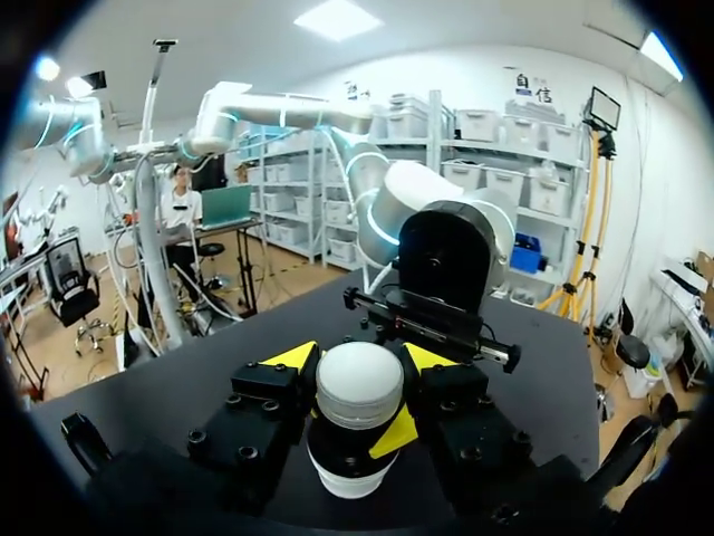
The spot at (x=457, y=414) or the spot at (x=329, y=233), farther from camera?
spot at (x=329, y=233)
how far away is the spot at (x=301, y=220) from the camera in this shot
Use feet. Number only.
8.7
The spot at (x=464, y=127) is how far from the camera (feet)? Number only.
4.4
Depth reading at the spot at (x=481, y=364) (feet)? Number only.
1.1
Please report the distance between the lens and the spot at (x=331, y=284). Use feet. Number only.
2.0
